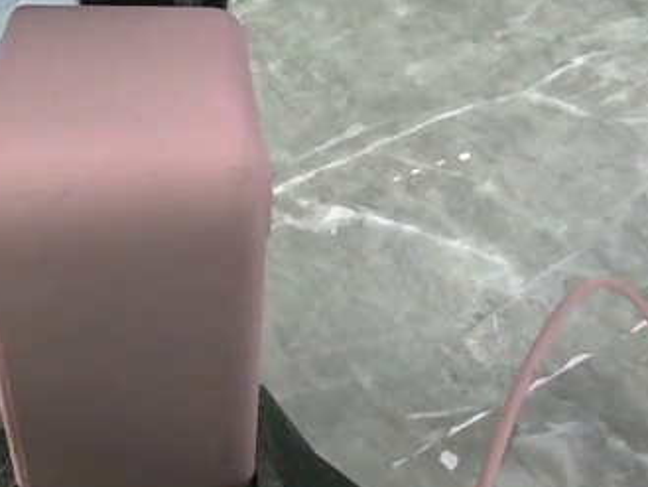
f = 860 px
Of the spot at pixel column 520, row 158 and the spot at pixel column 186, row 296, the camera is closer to the spot at pixel column 186, row 296.
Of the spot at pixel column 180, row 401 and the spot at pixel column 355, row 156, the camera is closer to the spot at pixel column 180, row 401.
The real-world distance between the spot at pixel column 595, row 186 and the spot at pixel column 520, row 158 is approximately 3 cm.
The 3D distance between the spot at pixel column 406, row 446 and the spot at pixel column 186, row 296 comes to 26 cm.
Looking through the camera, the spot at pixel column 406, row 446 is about 33 cm away.
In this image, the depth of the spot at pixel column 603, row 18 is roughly 38 cm.
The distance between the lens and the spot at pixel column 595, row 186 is 34 cm.
